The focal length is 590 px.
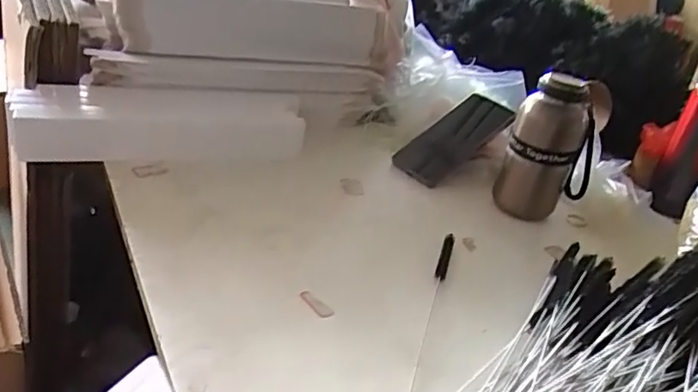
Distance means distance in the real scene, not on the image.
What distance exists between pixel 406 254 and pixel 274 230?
13.1 cm

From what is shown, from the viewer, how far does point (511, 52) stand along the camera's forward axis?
943 millimetres

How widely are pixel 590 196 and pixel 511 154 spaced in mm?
99

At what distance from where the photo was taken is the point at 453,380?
0.446 m

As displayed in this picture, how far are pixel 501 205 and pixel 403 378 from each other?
0.927ft

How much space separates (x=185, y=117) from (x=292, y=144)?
12.6 cm

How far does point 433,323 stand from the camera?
50.3cm

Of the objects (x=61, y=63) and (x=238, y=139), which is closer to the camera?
(x=238, y=139)

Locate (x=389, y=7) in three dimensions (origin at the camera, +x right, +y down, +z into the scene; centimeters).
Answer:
(5.9, -27.3, 86.0)

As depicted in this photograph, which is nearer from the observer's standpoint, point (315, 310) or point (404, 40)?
point (315, 310)

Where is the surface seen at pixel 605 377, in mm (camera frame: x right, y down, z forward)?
(168, 119, 390)

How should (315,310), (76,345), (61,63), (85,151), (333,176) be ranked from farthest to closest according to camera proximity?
(76,345), (61,63), (333,176), (85,151), (315,310)

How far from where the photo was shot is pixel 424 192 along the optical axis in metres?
0.685

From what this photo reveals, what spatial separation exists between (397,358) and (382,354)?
0.041ft

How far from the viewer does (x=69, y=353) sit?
3.270 ft

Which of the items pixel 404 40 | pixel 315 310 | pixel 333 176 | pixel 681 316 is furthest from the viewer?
pixel 404 40

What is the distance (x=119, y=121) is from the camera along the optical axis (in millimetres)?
636

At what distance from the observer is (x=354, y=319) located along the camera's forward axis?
499 millimetres

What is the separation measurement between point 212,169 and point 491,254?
1.029 feet

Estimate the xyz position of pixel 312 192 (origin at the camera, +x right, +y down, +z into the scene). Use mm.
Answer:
(-40, -4, 655)

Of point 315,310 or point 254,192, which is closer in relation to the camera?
point 315,310

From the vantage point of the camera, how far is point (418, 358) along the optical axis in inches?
18.43

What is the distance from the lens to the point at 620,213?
2.273 ft
